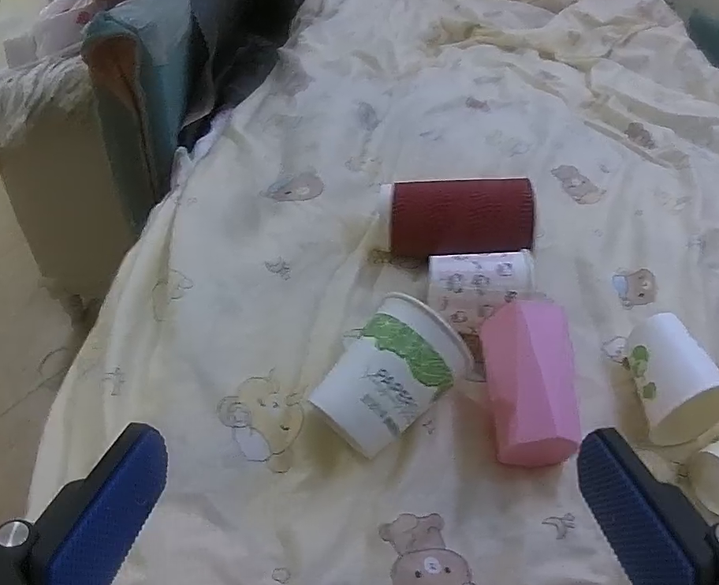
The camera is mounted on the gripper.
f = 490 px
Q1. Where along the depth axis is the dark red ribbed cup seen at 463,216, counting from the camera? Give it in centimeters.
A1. 37.9 centimetres

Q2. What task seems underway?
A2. Picking up cups

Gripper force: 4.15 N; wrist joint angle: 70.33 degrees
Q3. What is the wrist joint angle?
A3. 70.33 degrees

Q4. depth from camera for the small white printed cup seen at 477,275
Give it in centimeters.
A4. 33.0 centimetres

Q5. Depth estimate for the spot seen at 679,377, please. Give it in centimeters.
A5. 27.2 centimetres

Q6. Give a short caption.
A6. Gripper over cups on patterned bedding

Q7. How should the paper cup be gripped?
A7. Gently, to avoid crushing it

